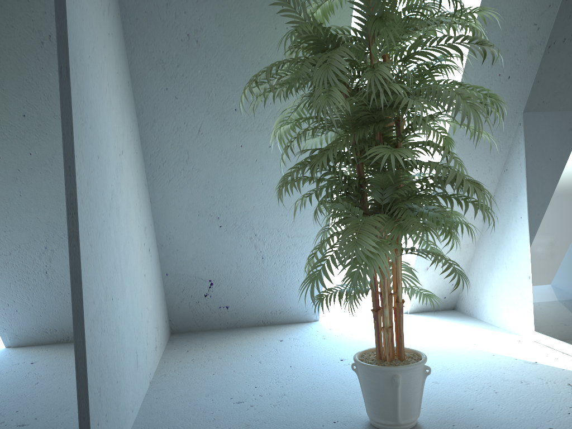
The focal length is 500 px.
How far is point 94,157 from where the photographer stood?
1.67 meters

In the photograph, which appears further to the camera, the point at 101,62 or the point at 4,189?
the point at 101,62

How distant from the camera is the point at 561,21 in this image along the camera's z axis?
2.57m

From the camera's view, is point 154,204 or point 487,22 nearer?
point 487,22

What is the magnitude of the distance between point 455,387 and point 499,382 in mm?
220

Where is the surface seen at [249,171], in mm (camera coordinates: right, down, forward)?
(-216, -256, 2926)

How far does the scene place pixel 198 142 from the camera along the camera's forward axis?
277 cm

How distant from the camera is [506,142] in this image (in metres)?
3.06

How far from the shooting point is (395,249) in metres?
1.92

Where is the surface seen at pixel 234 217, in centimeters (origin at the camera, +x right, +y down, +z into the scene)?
(-32, 2, 311)

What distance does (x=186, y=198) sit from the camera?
9.77ft

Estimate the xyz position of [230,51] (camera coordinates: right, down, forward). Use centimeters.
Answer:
(-28, -82, 249)

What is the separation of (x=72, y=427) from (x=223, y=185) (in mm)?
1797

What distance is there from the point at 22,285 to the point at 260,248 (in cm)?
227

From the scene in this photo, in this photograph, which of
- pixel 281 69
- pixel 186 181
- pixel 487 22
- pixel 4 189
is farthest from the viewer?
pixel 186 181

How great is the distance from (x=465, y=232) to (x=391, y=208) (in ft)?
6.13

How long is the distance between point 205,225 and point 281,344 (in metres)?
0.91

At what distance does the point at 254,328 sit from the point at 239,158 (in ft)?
4.70

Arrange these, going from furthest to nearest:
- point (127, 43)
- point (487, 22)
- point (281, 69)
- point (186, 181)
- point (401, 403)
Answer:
point (186, 181) > point (487, 22) > point (127, 43) > point (281, 69) > point (401, 403)

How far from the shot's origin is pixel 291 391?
2.34 meters

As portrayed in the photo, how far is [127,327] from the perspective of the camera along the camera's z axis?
2075mm

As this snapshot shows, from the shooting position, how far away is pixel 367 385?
6.21 ft

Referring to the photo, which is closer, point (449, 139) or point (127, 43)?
point (449, 139)
